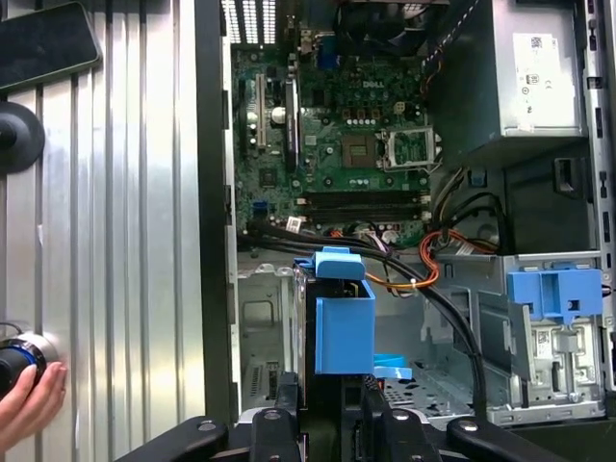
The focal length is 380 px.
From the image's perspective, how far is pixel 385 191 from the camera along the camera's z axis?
0.46 metres

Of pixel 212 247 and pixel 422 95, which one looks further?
pixel 422 95

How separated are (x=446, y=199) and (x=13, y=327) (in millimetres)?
524

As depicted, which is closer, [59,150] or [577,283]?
[577,283]

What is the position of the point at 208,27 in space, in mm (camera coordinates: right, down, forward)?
(-78, -163, 296)

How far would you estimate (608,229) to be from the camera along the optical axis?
0.33 meters

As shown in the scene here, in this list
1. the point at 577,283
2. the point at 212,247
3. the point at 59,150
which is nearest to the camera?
the point at 212,247

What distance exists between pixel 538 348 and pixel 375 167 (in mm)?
256

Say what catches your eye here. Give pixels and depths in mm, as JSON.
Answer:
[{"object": "disk", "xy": [344, 322], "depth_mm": 123}, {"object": "bare blue bracket", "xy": [553, 294], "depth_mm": 320}]

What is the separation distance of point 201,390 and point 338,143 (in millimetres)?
334

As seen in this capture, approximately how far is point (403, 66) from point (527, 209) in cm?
23.0

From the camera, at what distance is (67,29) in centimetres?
44.4

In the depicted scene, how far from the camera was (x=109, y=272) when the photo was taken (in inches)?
17.48

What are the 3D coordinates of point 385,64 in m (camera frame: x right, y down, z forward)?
(0.097, -0.213, 0.473)

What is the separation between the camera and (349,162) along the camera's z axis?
45.9 cm

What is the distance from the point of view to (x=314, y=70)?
18.26 inches

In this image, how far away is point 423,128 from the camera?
1.472ft

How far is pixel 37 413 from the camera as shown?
1.323 ft
